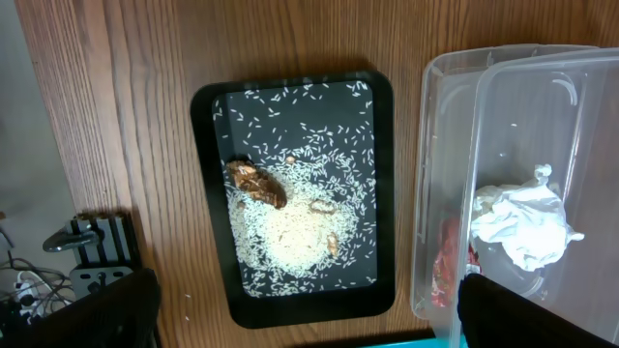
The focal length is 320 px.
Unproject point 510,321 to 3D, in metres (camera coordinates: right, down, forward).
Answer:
(0.046, 0.034, 0.072)

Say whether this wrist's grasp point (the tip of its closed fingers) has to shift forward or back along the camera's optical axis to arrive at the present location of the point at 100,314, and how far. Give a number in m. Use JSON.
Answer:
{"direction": "back", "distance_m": 0.026}

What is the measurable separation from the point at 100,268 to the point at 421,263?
0.366 meters

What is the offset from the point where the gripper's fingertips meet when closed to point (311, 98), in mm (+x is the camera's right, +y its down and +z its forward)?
(2, -113, 227)

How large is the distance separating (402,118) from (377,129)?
29 millimetres

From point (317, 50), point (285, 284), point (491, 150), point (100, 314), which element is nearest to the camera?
point (100, 314)

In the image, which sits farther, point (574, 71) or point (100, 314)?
point (574, 71)

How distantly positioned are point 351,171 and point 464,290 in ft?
0.844

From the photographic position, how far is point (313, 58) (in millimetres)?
313

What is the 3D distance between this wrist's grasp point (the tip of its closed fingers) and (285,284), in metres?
0.310

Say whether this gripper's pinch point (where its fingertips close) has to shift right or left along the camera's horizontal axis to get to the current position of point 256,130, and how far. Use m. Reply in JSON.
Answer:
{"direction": "left", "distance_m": 0.056}

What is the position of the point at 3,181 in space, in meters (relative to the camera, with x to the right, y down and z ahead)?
(-0.907, 0.017, 0.917)

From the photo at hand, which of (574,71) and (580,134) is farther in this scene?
(580,134)

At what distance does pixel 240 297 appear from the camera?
38.8 centimetres

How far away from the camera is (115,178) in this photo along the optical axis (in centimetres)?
33.9

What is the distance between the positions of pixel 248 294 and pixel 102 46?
0.312m

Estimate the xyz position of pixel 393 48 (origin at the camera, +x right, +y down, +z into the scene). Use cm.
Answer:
(8.2, -12.7, 31.5)

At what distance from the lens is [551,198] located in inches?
12.32

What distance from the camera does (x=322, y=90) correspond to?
12.61 inches

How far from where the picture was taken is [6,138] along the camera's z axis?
88.6 cm

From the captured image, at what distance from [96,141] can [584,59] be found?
0.483m

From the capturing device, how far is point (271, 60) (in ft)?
1.022

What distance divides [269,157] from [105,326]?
27.1 cm

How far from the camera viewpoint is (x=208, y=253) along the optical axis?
37.2 cm

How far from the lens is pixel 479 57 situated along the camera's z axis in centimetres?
31.7

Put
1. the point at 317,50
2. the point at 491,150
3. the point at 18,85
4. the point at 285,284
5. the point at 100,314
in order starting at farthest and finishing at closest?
1. the point at 18,85
2. the point at 285,284
3. the point at 491,150
4. the point at 317,50
5. the point at 100,314
